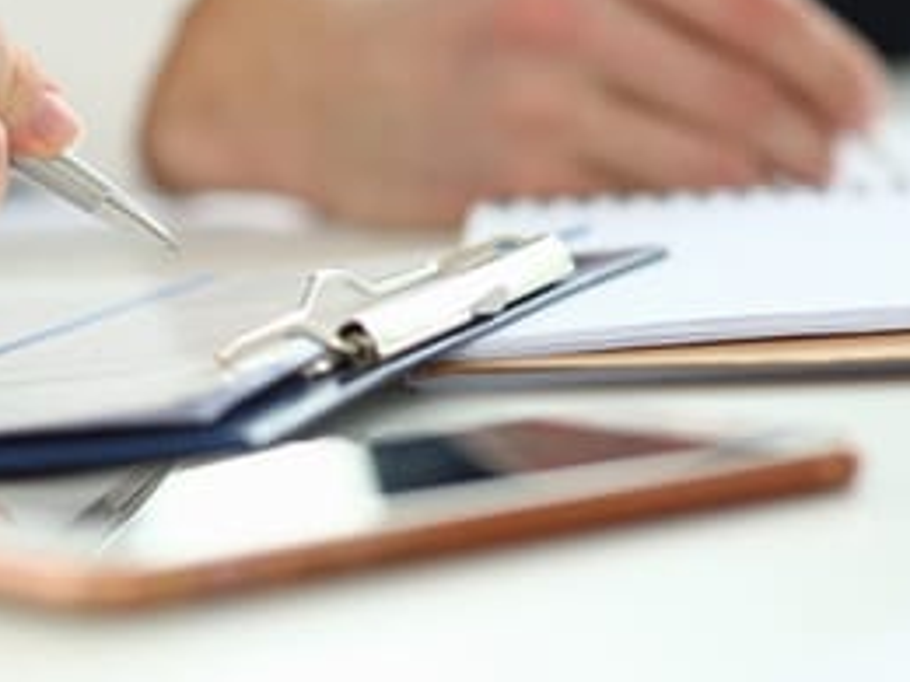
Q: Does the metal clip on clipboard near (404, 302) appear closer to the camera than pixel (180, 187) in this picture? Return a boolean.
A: true
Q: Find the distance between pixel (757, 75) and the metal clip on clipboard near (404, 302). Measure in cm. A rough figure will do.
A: 24 cm
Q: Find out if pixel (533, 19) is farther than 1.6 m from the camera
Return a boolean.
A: false
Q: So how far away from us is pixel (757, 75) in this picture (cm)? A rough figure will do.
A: 92 cm
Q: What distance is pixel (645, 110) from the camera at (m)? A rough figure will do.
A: 0.92 m
